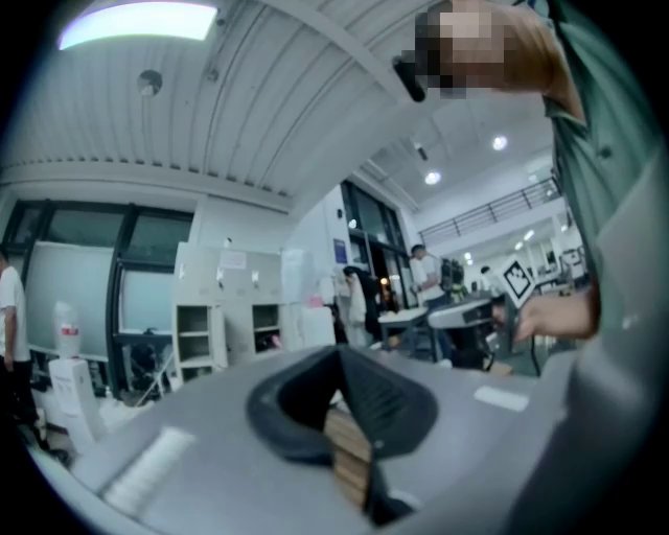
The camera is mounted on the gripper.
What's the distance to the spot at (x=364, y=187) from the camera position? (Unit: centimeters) Roughly 445.0 cm
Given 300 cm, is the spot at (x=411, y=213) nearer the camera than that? No
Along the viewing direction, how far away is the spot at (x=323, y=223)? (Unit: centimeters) Roughly 260.8 cm
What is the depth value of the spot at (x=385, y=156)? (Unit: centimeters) Roughly 397.6 cm
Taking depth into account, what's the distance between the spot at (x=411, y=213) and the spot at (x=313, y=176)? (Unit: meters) Roughly 5.852 m
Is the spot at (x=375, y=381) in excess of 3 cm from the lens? Yes
